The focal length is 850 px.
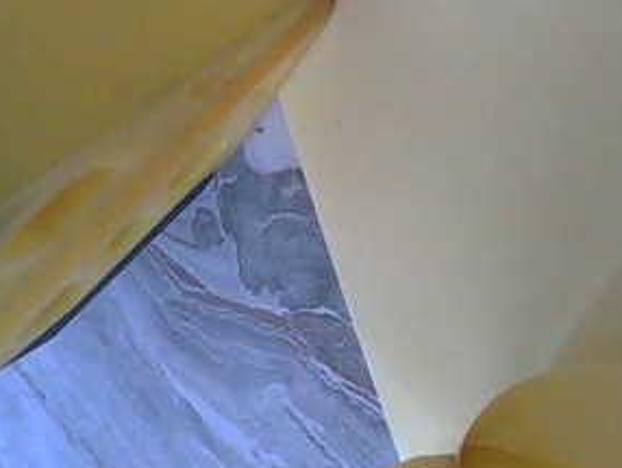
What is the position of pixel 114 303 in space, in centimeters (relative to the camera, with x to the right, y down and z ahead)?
(-3.9, 1.4, 18.4)

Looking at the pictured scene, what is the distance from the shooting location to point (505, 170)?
0.263 ft

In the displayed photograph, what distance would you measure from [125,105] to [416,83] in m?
0.033

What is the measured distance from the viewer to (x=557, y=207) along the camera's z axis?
0.077m

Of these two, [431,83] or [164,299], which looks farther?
[164,299]

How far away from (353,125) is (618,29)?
38mm

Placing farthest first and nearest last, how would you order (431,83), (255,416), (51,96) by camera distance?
(255,416) → (431,83) → (51,96)

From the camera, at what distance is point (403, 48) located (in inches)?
3.29

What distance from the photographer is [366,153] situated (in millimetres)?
96

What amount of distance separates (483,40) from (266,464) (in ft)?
0.342

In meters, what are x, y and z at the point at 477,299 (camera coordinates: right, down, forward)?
(0.018, 0.007, 0.092)

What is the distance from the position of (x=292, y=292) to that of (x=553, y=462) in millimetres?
46

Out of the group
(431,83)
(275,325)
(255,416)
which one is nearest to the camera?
(431,83)

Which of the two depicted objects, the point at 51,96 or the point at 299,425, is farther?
the point at 299,425

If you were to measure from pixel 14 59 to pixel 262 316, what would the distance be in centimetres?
8.1

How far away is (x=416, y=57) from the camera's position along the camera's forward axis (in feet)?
0.272

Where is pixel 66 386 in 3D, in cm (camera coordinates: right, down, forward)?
(-6.4, 4.0, 24.3)

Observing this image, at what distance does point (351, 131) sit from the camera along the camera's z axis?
0.316ft

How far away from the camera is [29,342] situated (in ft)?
0.363

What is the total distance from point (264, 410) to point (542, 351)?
0.234 ft

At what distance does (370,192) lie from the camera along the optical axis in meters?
0.098

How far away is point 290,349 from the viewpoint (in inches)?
5.16
